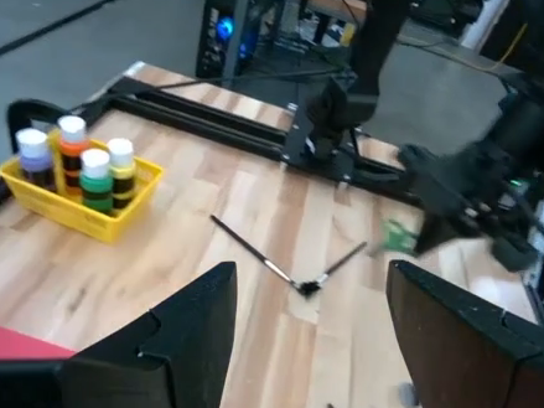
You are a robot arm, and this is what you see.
How far away does the point at column 361, row 375 sit from the point where this was shot?
=> Roughly 1.4 ft.
Of the point at column 62, row 22 and the point at column 416, row 93, which one is farther from the camera?
=> The point at column 416, row 93.
Please compute the straight-line distance between the point at column 444, row 143 and the point at column 423, row 261.
=> Roughly 8.1 ft.
Is the point at column 423, row 261 more than 3 ft from where the picture was taken?
=> No.
Any idea how far the point at column 13, row 25 is from the point at column 361, row 375?
=> Roughly 10.2 ft.
